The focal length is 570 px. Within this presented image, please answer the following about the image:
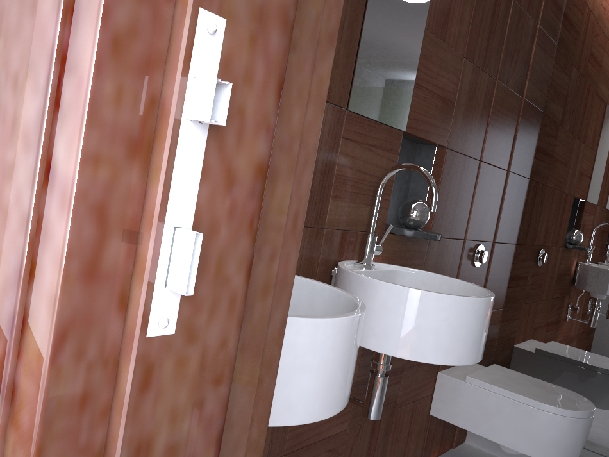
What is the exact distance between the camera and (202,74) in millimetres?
234

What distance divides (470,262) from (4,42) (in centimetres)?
226

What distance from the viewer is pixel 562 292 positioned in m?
2.60

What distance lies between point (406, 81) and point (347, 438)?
44.3 inches

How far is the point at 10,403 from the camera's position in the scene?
0.23 metres

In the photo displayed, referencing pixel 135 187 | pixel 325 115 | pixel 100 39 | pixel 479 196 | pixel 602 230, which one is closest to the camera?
pixel 100 39

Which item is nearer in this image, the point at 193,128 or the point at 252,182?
the point at 193,128

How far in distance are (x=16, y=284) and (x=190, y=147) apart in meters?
0.09

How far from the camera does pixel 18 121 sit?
0.77 ft

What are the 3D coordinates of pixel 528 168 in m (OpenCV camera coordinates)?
(1.05, -0.28, 2.67)

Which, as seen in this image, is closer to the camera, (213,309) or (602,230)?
(213,309)

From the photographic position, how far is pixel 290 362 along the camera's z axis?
0.84m

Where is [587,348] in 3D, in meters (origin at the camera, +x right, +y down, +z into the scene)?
(1.26, 0.53, 2.53)

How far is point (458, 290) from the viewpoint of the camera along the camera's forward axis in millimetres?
1632

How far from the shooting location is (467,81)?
2013mm

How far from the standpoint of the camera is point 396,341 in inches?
52.2

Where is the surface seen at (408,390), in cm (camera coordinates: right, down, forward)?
(38, 60, 211)

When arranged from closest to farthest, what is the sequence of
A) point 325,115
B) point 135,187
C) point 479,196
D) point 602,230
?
point 135,187
point 325,115
point 479,196
point 602,230

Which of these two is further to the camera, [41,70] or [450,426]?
[450,426]

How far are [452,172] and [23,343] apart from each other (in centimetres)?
196

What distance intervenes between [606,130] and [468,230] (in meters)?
0.86

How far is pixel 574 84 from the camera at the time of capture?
8.57 ft

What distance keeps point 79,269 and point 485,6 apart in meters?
2.10
